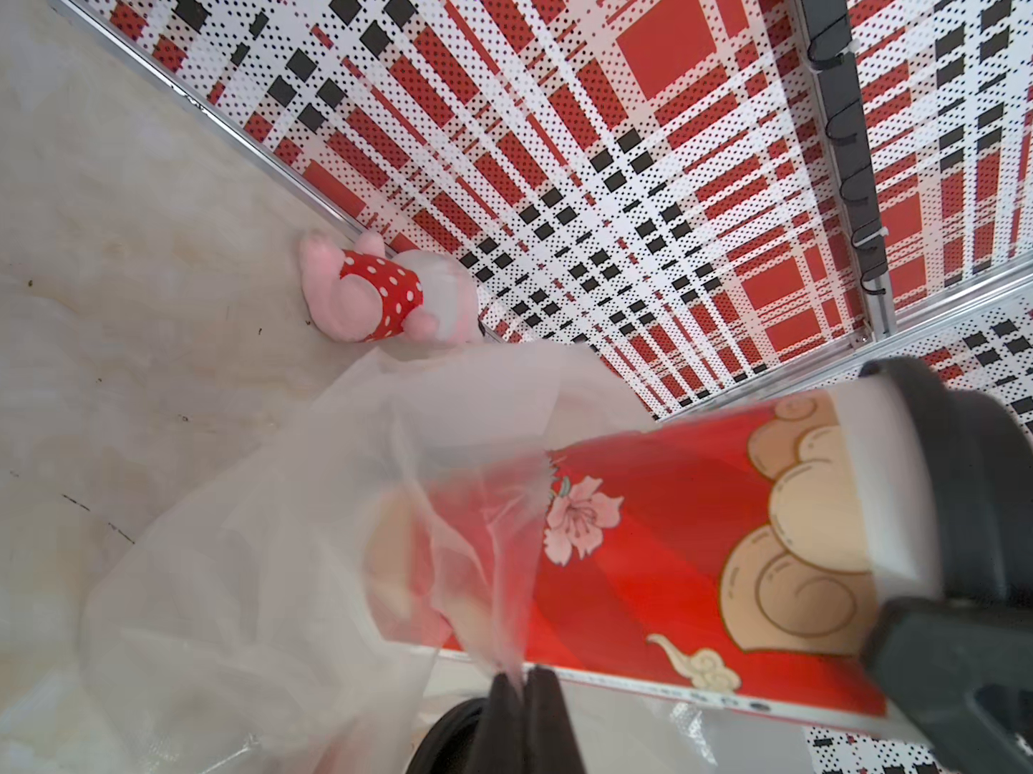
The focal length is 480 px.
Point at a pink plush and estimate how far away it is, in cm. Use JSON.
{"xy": [373, 296], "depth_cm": 38.3}
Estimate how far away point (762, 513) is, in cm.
10.7
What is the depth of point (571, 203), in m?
0.576
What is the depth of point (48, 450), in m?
0.247
